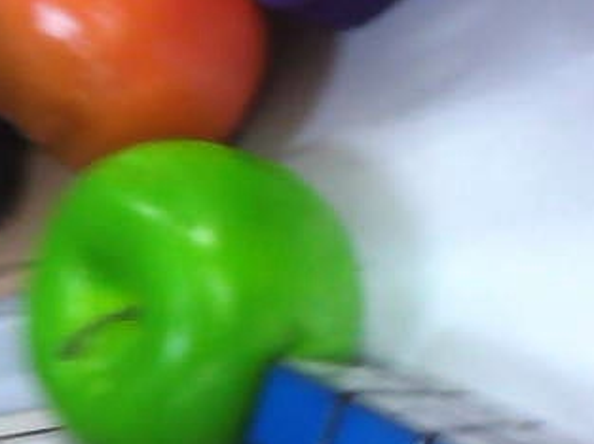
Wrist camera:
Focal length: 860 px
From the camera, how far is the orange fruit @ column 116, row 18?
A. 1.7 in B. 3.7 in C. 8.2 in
C. 8.2 in
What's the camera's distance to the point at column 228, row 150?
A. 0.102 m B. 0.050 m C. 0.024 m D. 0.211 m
D. 0.211 m
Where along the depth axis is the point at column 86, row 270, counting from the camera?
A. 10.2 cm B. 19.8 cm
B. 19.8 cm
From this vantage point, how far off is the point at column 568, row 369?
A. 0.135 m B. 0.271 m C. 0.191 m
C. 0.191 m
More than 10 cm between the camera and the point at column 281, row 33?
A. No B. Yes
B. Yes
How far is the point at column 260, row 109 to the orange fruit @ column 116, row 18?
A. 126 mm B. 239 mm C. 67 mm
C. 67 mm
